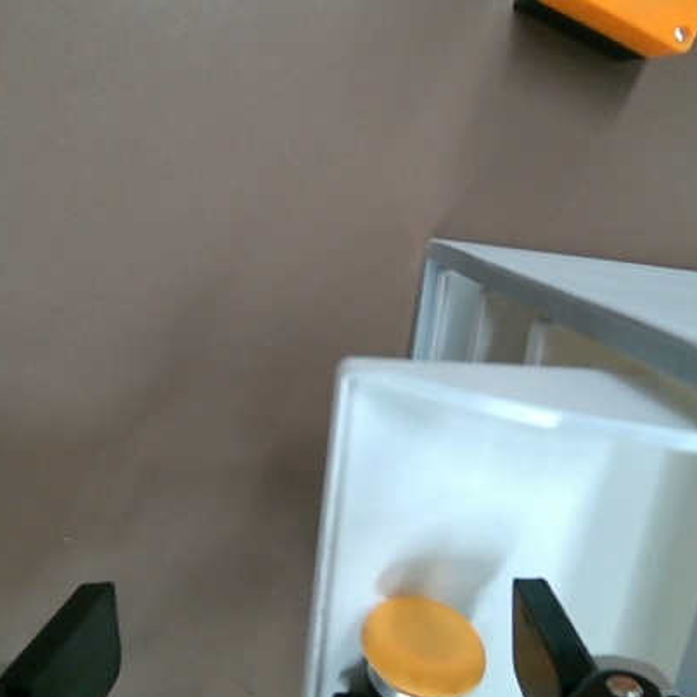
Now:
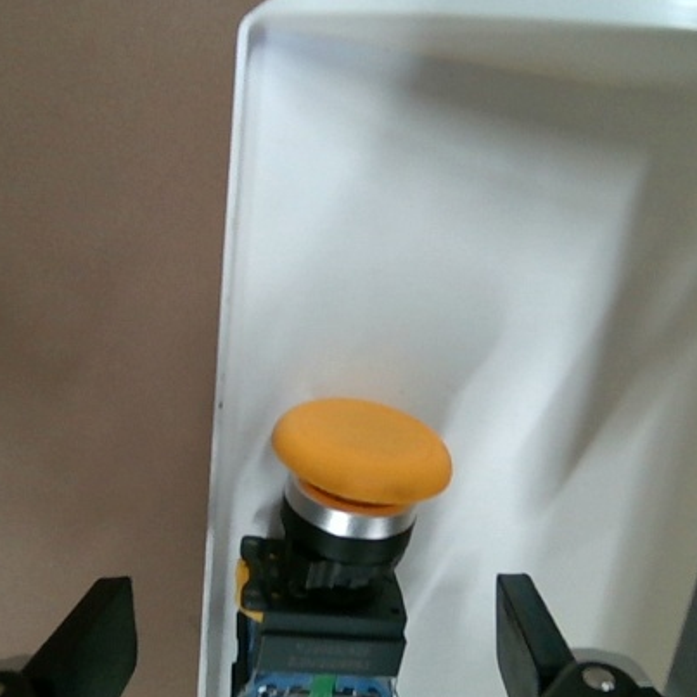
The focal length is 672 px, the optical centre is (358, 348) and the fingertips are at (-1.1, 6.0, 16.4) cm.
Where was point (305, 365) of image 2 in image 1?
[383, 577]
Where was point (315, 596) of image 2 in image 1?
out of view
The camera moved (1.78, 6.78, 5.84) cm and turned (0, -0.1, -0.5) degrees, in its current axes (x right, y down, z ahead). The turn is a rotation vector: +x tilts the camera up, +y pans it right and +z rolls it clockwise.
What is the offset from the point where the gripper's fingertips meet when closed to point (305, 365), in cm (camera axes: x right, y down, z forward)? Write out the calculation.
In image 1: (383, 577)
Lens distortion: small
With the camera's turn undone = (383, 577) rotated by (0, 0.1, 0.5) degrees = (382, 577)
Shift in y = 577 - 365 = 212 px
Pixels from centre = 577 - 348 = 229 px
Depth = (focal length × move down - pixels from centre × move ahead) / shift = (672 × 6.78 - 229 × 5.84) / 212 = (4556.16 - 1337.36) / 212 = 3218.8 / 212 = 15.2 cm
Right of the camera = (x - centre x) × depth / focal length = (305 - 358) × 15.2 / 672 = -1.2 cm
Down from the camera = (y - centre y) × depth / focal length = (365 - 348) × 15.2 / 672 = 0.4 cm
From the fingertips = (right, down, depth) - fingertips = (-1.2, 0.4, 15.2) - (-1.1, 6.0, 16.4) = (-0.1, -5.6, -1.2) cm
Between the fingers? no
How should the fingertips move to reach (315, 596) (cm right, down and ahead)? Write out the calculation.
In image 1: out of view, so can't triangulate
Estimated depth ≈ 13.9 cm
Right of the camera = (x - centre x) × depth / focal length = (315 - 358) × 13.9 / 672 = -0.9 cm
Down from the camera = (y - centre y) × depth / focal length = (596 - 348) × 13.9 / 672 = 5.1 cm
From the fingertips = (right, down, depth) - fingertips = (-0.9, 5.1, 13.9) - (-1.1, 6.0, 16.4) = (0.2, -0.9, -2.5) cm
Between the fingers? maybe
